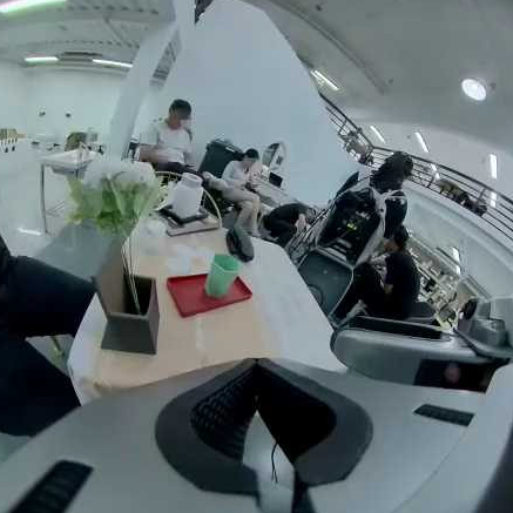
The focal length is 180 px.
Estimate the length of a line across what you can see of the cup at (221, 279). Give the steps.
Real span: about 10.5 cm
Endpoints: (215, 297), (230, 254)
Span in pixels = sqrt((230 - 215)^2 + (297 - 254)^2) = 46 px
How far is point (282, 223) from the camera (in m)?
2.436
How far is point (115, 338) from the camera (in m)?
0.234
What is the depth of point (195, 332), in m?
0.320
